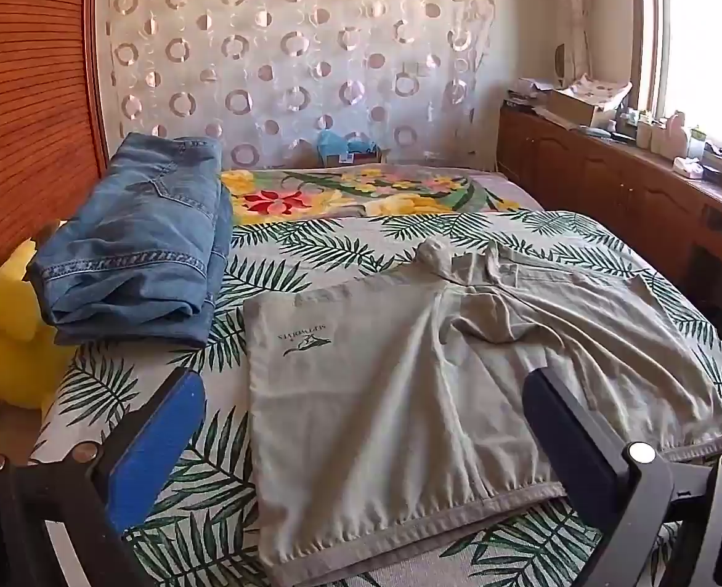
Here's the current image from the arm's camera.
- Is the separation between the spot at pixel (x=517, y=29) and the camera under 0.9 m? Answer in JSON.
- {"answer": false}
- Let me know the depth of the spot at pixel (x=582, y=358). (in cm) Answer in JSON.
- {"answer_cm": 27.3}
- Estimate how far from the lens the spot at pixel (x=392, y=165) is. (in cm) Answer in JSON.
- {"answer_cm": 148.2}
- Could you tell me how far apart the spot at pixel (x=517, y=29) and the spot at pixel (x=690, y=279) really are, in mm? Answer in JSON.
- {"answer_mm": 1686}
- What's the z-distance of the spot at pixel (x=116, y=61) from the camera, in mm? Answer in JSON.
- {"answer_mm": 1466}
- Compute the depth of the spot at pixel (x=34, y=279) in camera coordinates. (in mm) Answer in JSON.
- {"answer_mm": 234}
